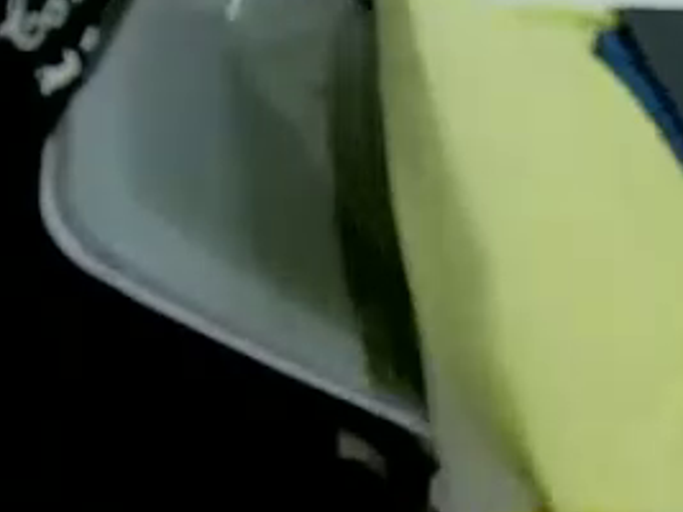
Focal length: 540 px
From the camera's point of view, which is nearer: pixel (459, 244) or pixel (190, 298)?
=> pixel (459, 244)
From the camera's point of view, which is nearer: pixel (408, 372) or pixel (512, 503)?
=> pixel (512, 503)
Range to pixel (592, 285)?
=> 232 millimetres
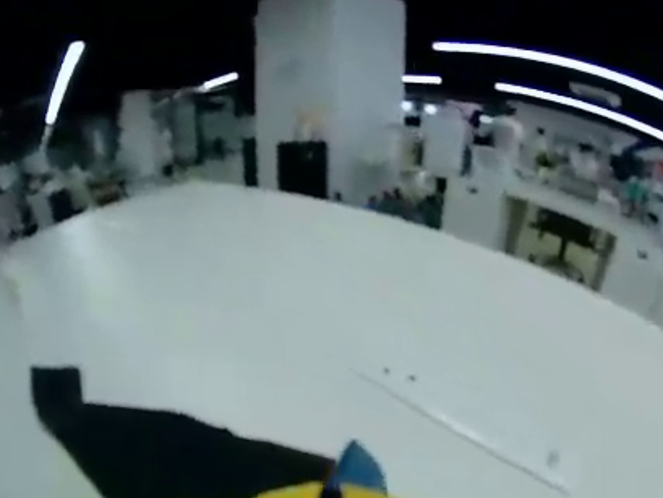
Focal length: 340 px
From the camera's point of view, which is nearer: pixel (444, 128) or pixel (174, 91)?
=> pixel (444, 128)
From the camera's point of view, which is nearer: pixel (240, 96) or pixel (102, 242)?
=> pixel (102, 242)
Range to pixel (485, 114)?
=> 3888 millimetres
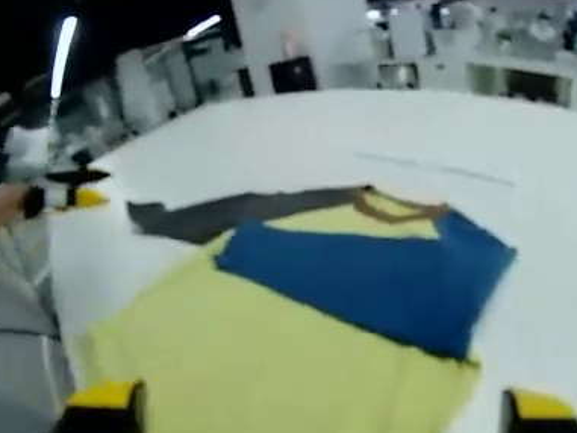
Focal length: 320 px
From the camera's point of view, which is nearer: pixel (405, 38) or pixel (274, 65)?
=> pixel (405, 38)
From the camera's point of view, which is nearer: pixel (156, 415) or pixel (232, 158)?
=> pixel (156, 415)
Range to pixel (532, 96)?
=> 2281 millimetres
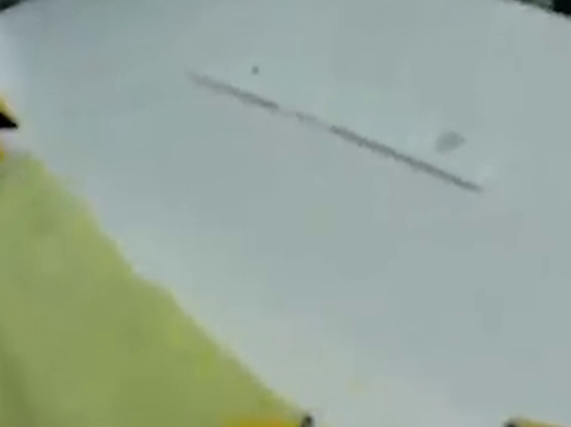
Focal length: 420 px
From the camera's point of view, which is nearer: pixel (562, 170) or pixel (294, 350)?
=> pixel (294, 350)
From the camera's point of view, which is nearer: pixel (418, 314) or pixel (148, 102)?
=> pixel (418, 314)
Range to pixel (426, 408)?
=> 149 millimetres
